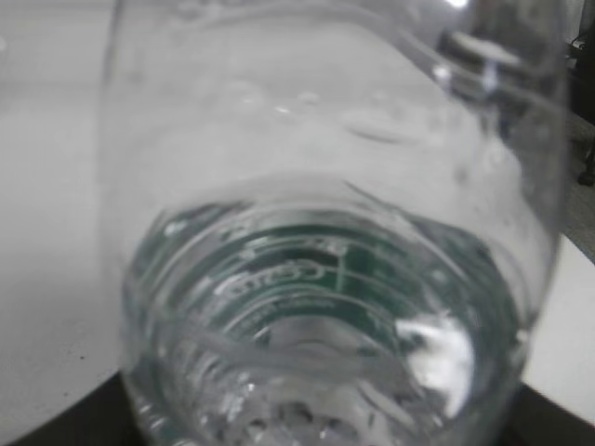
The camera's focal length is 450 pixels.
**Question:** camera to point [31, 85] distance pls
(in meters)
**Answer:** Looks like 0.272 meters.

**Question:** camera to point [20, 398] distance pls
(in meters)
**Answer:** Looks like 0.144 meters.

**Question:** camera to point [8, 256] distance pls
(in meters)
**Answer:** Looks like 0.182 meters.

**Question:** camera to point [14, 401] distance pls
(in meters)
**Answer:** Looks like 0.143 meters.

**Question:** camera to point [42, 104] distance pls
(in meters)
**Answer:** Looks like 0.260 meters.

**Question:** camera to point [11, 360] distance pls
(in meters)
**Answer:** Looks like 0.152 meters.

